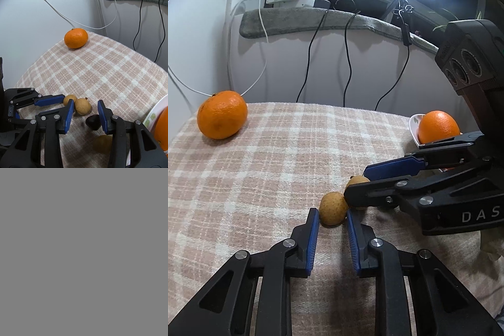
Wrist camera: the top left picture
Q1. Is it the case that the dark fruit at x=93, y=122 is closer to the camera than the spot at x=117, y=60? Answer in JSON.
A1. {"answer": true}

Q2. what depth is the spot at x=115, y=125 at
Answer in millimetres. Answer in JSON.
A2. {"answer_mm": 66}

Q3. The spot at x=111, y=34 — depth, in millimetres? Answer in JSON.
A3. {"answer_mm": 381}

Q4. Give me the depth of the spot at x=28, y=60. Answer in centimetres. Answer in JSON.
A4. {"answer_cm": 25.6}

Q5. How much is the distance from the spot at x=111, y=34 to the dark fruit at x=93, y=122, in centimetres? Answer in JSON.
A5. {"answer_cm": 46.3}

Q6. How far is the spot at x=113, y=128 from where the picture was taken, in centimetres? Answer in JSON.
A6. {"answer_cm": 6.5}

